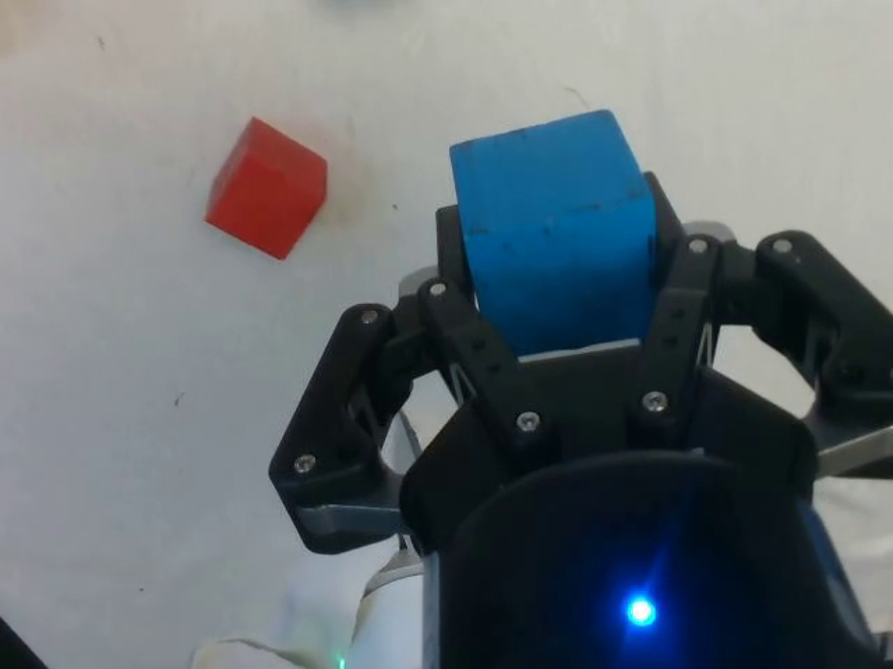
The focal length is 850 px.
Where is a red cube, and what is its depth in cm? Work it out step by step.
Pixel: (268, 191)
Opposite edges: (240, 239), (298, 142)
Apparent size = sqrt((298 - 240)^2 + (239 - 142)^2) = 113 px
Real size ≈ 6.7 cm
Depth = focal length * real size / apparent size = 850 * 6.7 / 113 = 50.4 cm
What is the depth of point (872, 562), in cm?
77.0
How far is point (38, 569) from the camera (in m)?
0.69
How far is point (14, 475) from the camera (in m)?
0.62
